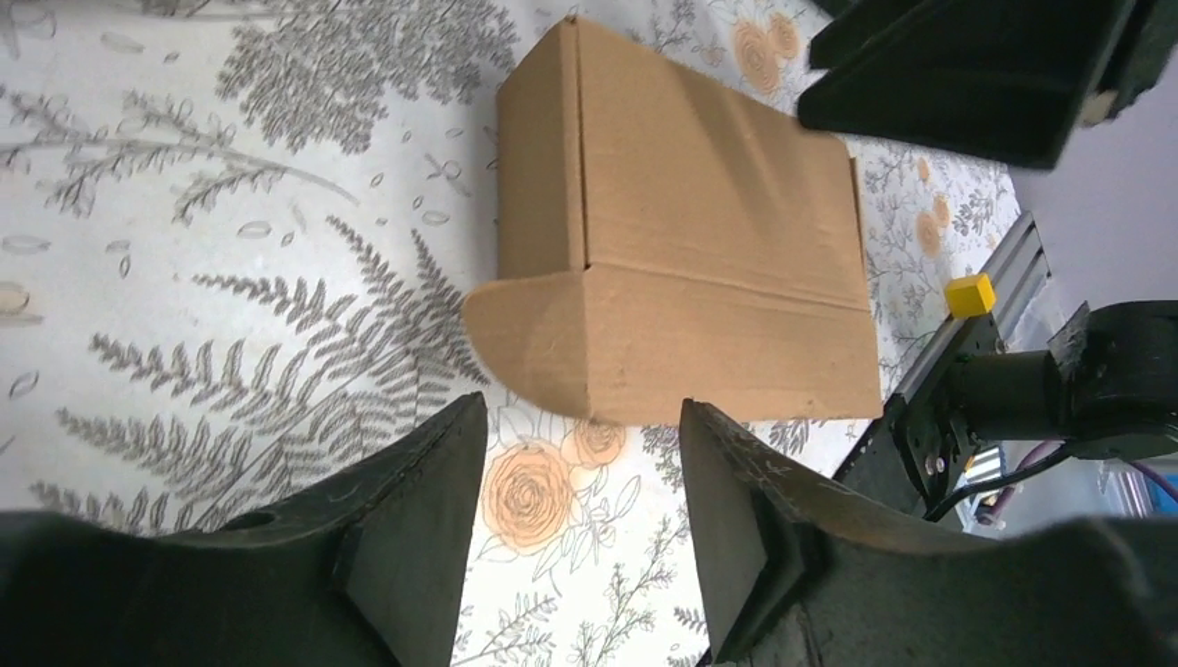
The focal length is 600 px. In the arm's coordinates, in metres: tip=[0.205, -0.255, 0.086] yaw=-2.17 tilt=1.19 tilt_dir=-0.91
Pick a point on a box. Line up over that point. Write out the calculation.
Box: pixel (677, 292)
Spot straight below the gripper: (451, 429)
Error right in the picture: about 0.056 m
Error up in the picture: about 0.046 m
Picture right, in the arm's axes = (cos(yaw), sin(yaw)) = (cos(-2.17), sin(-2.17)) = (-0.564, -0.826)
Picture up, in the arm's axes = (-sin(yaw), cos(yaw)) = (0.826, -0.564)
Move = error right * picture right + error up * picture up = 0.056 * (-0.564, -0.826) + 0.046 * (0.826, -0.564) = (0.006, -0.072) m
New position = tip + move = (0.205, -0.255) + (0.006, -0.072) = (0.211, -0.327) m
Length of the move = sqrt(0.006^2 + (-0.072)^2) = 0.072 m
Lined up to begin with (within 0.02 m)? 0.072 >= 0.02, so no
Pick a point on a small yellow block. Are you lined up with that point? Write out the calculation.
Small yellow block: pixel (971, 298)
Spot straight below the gripper: (451, 429)
Error right in the picture: about 0.420 m
Error up in the picture: about 0.117 m
Picture right, in the arm's axes = (cos(yaw), sin(yaw)) = (cos(-2.17), sin(-2.17)) = (-0.564, -0.826)
Picture up, in the arm's axes = (-sin(yaw), cos(yaw)) = (0.826, -0.564)
Move = error right * picture right + error up * picture up = 0.420 * (-0.564, -0.826) + 0.117 * (0.826, -0.564) = (-0.140, -0.413) m
New position = tip + move = (0.205, -0.255) + (-0.140, -0.413) = (0.065, -0.668) m
Length of the move = sqrt((-0.140)^2 + (-0.413)^2) = 0.436 m
Lined up (within 0.02 m)? 0.436 >= 0.02, so no
